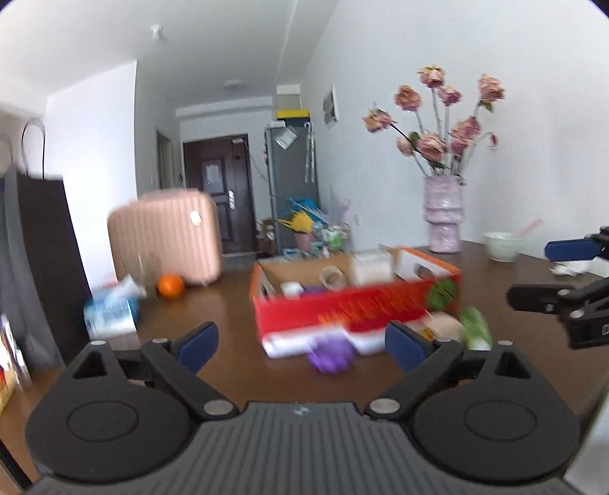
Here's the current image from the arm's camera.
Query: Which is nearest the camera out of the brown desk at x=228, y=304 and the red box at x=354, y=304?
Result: The red box
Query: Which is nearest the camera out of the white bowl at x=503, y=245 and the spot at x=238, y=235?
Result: The white bowl at x=503, y=245
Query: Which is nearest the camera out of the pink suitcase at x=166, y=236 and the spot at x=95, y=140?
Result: The pink suitcase at x=166, y=236
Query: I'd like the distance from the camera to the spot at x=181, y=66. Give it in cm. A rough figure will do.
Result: 253 centimetres
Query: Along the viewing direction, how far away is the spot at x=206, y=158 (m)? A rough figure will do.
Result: 4.46 metres
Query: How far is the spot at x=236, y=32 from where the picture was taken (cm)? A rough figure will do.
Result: 207 centimetres
